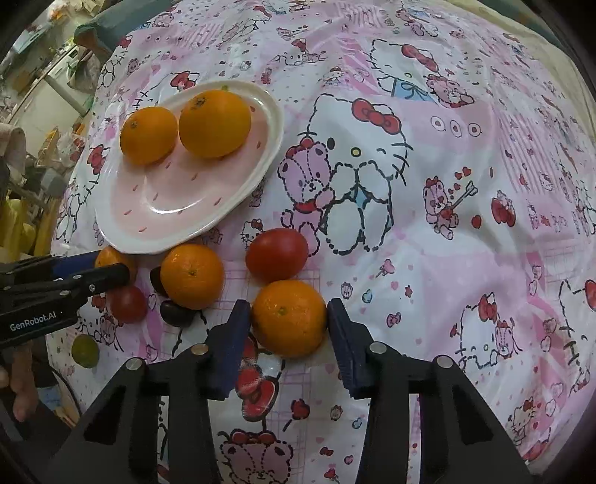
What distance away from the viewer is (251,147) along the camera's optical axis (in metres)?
0.177

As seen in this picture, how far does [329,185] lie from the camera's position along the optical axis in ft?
0.485

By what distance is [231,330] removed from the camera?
0.298 ft

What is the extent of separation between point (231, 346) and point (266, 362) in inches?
2.11

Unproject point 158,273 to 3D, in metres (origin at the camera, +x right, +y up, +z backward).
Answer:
(-0.096, -0.018, -0.149)

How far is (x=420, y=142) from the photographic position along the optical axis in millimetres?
144

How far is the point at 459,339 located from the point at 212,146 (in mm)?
223

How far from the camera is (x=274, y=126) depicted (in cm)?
16.1

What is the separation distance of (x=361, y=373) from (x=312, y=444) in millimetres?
81

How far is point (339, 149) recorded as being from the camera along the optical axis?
15.0 cm

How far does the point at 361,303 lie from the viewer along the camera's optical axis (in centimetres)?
12.6

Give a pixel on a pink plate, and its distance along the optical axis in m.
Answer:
[261,168], 0.146 m

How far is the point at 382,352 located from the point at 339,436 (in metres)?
0.081

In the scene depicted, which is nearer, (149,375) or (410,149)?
(149,375)

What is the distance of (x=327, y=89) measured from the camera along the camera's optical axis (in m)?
0.167

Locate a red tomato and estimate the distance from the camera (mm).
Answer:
(276, 254), 129 mm

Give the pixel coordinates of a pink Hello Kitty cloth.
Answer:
(447, 186)

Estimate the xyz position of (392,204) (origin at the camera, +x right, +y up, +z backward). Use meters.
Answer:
(0.069, 0.029, -0.141)

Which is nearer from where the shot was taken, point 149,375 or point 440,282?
point 149,375

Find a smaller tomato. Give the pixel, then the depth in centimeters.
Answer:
(129, 303), 14.1 centimeters

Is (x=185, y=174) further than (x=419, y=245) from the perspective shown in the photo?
Yes
